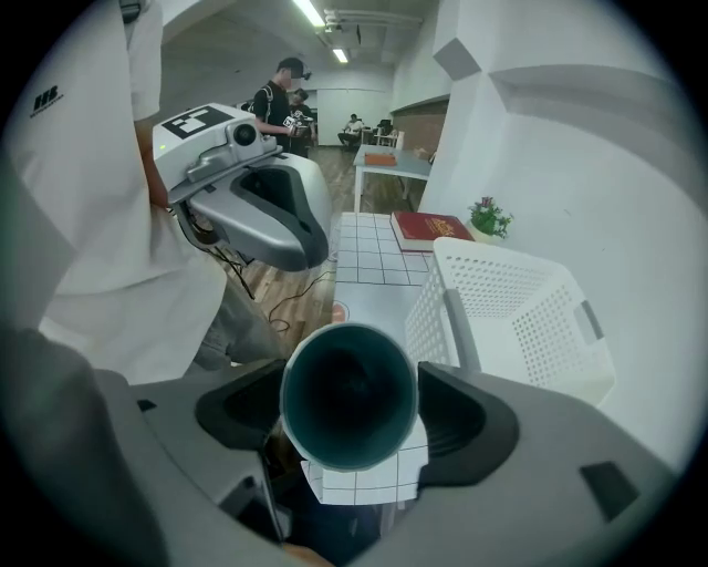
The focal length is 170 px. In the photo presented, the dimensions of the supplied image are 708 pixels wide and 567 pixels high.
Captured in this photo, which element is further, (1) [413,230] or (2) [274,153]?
(1) [413,230]

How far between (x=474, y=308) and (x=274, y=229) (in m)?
0.389

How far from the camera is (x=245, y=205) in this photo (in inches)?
3.16

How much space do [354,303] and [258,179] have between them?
30.0cm

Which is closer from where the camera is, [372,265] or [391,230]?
[372,265]

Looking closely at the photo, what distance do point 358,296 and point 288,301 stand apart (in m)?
0.885

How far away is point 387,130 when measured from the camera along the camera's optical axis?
2.993 metres

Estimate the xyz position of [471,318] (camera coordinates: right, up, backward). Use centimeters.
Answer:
(28.0, -9.7, -33.4)

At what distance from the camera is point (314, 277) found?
1.261m

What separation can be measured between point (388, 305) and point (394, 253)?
18.4cm

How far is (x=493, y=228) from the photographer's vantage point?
0.431 meters

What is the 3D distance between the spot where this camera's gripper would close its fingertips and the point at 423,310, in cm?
16.9

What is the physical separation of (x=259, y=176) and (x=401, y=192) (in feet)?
9.623

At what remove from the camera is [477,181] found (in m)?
0.716

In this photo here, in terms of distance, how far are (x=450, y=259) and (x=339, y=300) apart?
24.2 centimetres

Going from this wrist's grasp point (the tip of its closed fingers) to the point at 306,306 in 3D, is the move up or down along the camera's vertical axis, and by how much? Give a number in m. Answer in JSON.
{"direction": "down", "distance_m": 0.144}

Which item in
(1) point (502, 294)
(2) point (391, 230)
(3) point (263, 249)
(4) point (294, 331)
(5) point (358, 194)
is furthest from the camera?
(5) point (358, 194)

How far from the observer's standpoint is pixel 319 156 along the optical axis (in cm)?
378.5

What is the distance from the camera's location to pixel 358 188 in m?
1.327

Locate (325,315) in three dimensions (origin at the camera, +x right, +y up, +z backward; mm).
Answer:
(-187, -249, -1068)

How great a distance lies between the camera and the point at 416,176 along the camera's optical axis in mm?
1178

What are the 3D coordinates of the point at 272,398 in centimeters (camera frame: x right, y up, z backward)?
(-3.8, -5.7, -6.2)

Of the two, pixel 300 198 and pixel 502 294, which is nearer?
pixel 300 198

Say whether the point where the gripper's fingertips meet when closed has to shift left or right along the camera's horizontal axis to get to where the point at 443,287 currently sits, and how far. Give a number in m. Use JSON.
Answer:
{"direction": "right", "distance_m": 0.099}

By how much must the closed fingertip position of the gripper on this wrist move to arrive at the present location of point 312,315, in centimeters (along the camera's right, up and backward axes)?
(-26.8, -19.6, -95.4)

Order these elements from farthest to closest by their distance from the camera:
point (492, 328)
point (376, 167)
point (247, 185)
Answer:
1. point (376, 167)
2. point (492, 328)
3. point (247, 185)

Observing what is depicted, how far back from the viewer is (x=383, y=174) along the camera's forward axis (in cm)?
309.9
